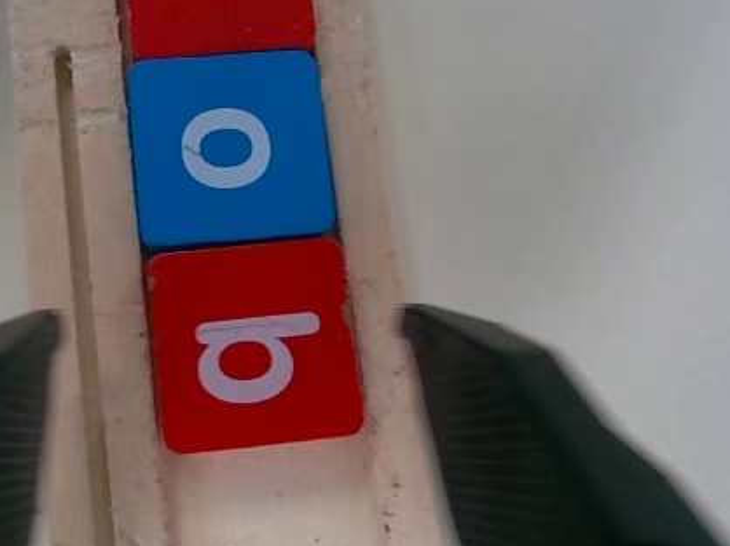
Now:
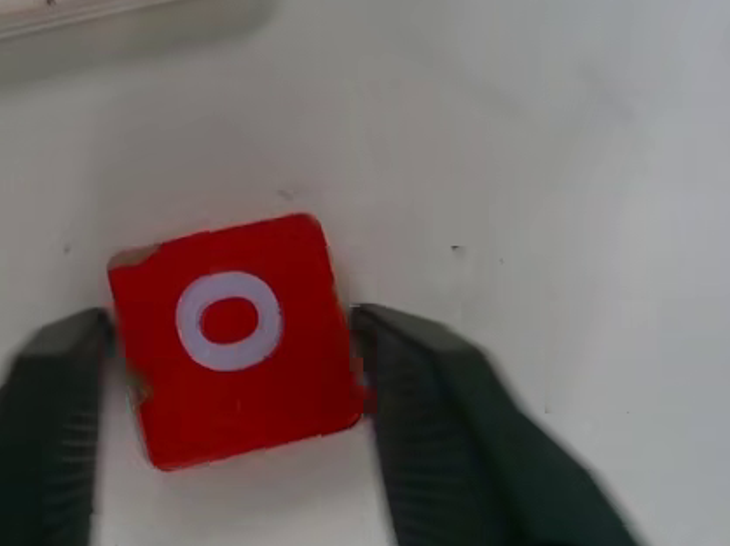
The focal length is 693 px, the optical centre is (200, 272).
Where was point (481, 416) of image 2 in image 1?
on the gripper
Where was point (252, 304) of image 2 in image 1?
moved
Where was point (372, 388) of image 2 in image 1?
on the gripper
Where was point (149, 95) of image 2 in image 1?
out of view
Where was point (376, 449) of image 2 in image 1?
on the gripper
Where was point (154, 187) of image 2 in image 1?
out of view
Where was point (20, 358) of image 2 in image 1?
on the gripper
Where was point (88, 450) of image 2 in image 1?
on the gripper
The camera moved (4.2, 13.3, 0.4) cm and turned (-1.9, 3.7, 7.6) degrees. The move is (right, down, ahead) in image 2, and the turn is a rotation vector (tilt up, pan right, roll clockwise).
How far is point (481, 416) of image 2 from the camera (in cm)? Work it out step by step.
Match in image 1: it moves with the camera, so can't triangulate
Depth by eye: about 7.0 cm
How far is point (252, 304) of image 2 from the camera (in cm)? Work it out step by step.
Match in image 1: it moved, so can't triangulate
Depth by eye: about 10.2 cm
